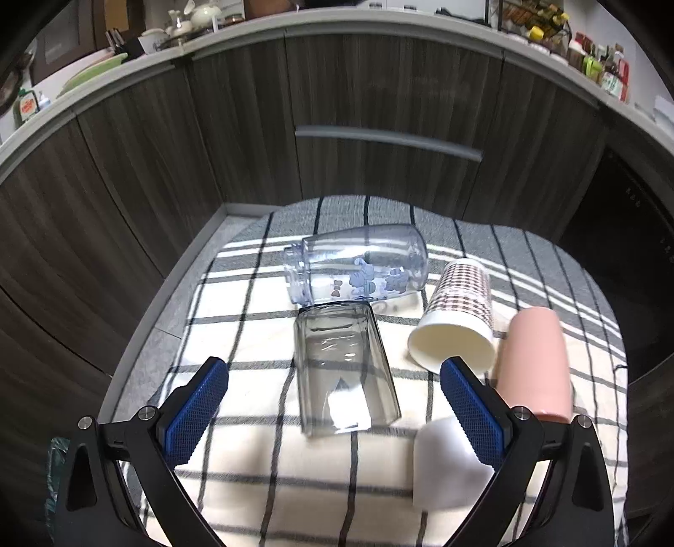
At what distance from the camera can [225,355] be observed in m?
0.225

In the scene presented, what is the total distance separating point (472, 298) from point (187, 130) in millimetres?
998

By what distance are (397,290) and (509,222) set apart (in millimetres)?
837

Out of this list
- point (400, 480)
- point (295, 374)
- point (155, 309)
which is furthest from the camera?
point (155, 309)

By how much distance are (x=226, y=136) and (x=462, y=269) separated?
0.936 meters

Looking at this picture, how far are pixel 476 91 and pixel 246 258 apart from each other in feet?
2.372

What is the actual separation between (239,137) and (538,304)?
975 millimetres

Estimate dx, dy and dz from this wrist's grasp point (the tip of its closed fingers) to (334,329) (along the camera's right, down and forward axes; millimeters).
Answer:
(0, 6, 109)

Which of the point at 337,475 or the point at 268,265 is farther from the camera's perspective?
the point at 268,265

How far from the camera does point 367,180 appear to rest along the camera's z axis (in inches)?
32.45

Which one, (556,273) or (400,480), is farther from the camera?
(556,273)

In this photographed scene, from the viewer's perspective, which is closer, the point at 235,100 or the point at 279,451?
the point at 279,451

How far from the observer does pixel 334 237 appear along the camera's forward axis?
0.220 m

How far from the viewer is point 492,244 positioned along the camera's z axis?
305 mm

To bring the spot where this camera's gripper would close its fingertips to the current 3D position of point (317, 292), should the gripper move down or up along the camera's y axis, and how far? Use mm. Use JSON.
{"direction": "up", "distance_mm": 30}

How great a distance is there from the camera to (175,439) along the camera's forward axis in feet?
0.193

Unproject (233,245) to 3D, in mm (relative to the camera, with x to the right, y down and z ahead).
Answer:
(-131, -52, 315)

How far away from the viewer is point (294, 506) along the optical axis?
145mm

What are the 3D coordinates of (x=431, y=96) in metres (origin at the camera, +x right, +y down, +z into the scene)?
(0.269, -0.526, 0.535)

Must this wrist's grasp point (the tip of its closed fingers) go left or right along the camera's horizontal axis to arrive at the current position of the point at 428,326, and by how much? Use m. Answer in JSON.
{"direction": "right", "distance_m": 0.068}

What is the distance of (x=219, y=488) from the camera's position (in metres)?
0.149

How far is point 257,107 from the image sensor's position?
0.671 metres

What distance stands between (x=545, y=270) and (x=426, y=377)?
0.249 m

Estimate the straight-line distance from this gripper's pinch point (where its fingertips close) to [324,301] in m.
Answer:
0.094

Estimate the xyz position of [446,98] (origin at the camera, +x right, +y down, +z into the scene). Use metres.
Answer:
(0.310, -0.521, 0.524)

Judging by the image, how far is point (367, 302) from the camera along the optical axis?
23.0 cm

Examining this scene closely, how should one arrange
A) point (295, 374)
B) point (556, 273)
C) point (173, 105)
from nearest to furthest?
1. point (295, 374)
2. point (556, 273)
3. point (173, 105)
